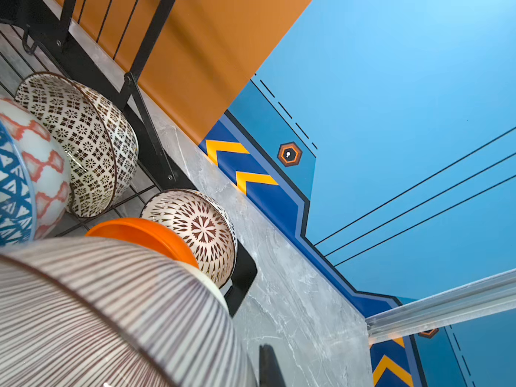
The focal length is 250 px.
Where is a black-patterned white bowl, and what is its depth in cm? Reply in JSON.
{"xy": [190, 212], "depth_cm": 24.3}
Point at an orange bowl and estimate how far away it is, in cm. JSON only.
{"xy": [138, 230], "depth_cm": 19.1}
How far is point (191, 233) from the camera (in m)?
0.236
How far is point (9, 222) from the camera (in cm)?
15.6
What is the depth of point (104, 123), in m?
0.201
